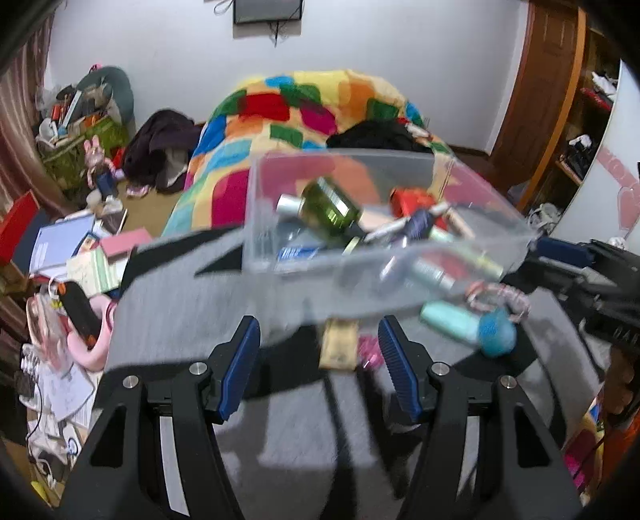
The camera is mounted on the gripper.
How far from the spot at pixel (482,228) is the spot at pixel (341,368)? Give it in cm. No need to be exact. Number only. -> 23
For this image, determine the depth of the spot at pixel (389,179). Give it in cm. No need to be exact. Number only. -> 28
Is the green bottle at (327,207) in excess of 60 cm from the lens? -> No.
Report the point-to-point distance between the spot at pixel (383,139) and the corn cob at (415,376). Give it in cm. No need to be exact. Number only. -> Not found.
